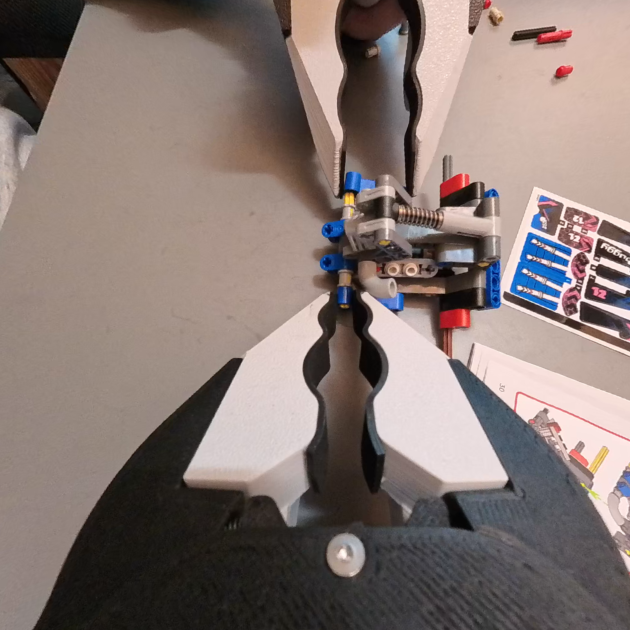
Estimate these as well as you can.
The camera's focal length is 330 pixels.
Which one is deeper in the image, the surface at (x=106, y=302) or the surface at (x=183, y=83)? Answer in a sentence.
It would be the surface at (x=183, y=83).
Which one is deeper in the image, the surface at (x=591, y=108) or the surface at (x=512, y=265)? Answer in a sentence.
It would be the surface at (x=591, y=108).
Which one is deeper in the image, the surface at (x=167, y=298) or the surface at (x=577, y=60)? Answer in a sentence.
It would be the surface at (x=577, y=60).
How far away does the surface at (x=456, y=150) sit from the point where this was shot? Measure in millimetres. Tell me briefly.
Estimated at 194 millimeters.
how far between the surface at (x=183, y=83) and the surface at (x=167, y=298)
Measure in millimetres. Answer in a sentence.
That's roughly 145 millimeters.
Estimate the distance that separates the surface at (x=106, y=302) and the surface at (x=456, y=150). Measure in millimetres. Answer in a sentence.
I'd say 208 millimeters.
